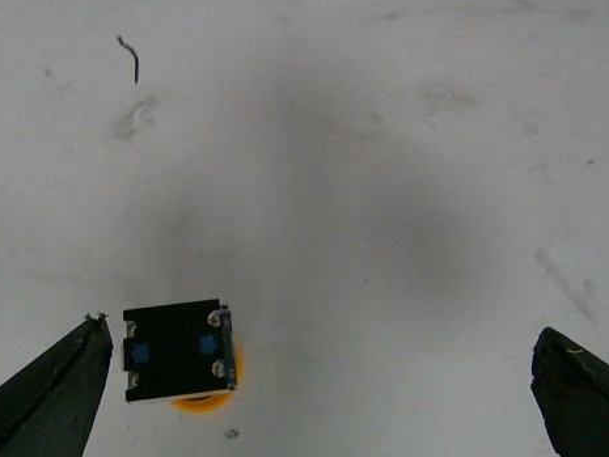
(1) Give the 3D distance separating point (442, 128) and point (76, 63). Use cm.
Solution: My estimate is 21.2 centimetres.
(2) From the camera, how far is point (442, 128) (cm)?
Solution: 29.5 centimetres, roughly.
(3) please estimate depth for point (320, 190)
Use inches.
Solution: About 10.8 inches.
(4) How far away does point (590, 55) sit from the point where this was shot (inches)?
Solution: It's about 12.7 inches away.
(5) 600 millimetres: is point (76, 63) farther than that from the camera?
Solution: No.
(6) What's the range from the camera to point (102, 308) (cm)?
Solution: Close to 24.3 centimetres.
